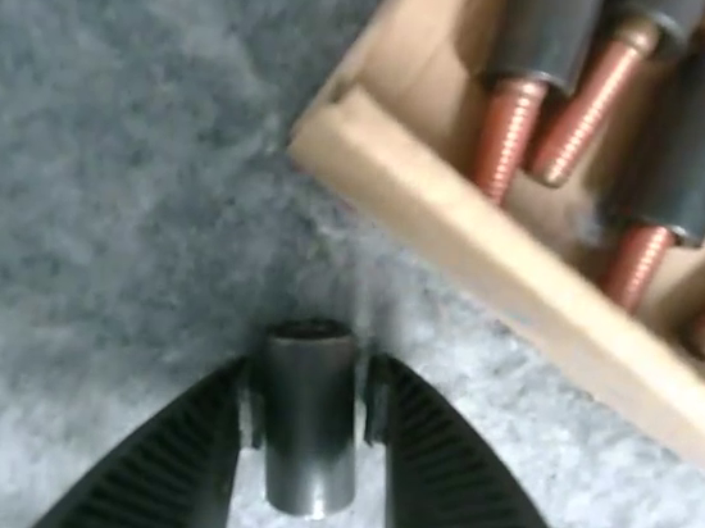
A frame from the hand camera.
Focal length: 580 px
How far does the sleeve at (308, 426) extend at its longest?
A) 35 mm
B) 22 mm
A) 35 mm
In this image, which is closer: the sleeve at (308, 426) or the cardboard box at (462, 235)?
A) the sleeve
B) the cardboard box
B) the cardboard box
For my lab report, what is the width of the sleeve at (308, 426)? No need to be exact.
17 mm.
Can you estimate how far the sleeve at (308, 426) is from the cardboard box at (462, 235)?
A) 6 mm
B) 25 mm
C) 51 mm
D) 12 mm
C) 51 mm
